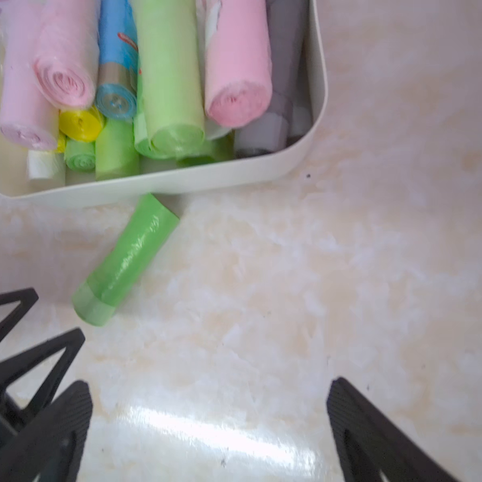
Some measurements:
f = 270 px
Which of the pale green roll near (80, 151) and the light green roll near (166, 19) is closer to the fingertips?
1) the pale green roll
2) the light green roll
2) the light green roll

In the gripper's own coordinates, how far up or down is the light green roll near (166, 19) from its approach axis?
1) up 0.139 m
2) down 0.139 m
1) up 0.139 m

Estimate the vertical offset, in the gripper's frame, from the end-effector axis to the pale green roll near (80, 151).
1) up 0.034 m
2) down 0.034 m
1) up 0.034 m

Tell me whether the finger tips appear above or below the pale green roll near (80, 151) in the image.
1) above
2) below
2) below

